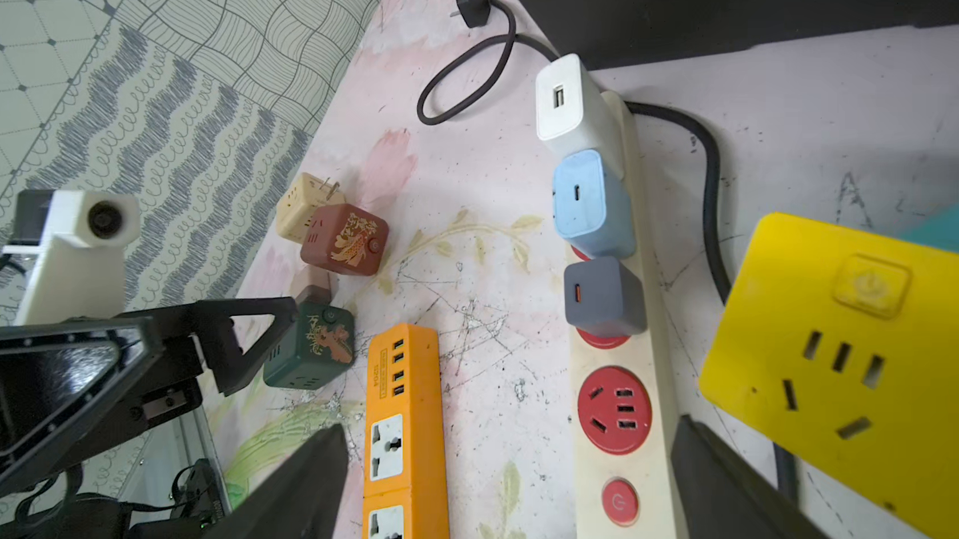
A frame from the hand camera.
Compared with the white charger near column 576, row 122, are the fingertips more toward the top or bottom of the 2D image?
Bottom.

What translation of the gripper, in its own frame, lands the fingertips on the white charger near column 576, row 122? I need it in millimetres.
33 right, then 48 up, then 123 forward

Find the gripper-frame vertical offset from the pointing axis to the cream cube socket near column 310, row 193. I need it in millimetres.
75 down

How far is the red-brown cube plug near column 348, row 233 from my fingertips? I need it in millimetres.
315

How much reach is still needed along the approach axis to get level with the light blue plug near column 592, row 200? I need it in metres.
0.107

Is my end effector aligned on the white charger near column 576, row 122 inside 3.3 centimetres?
No.

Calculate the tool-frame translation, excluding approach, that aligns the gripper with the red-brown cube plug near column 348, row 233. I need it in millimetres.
153 left, then 81 down

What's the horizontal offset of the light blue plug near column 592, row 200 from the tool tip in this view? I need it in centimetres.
4.0 right

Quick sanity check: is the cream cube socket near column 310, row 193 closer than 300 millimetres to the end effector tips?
No.

